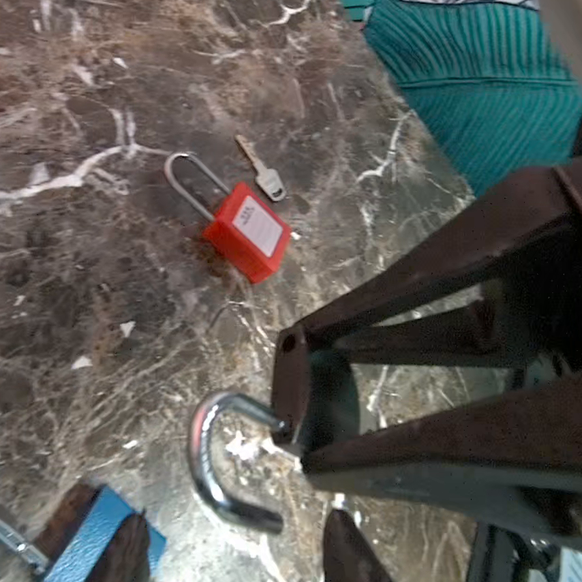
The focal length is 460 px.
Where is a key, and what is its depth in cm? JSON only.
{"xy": [259, 169], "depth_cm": 32.9}
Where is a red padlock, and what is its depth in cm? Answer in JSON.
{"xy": [246, 234], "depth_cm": 26.8}
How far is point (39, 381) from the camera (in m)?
0.192
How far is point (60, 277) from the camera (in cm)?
21.4
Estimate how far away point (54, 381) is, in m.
0.195
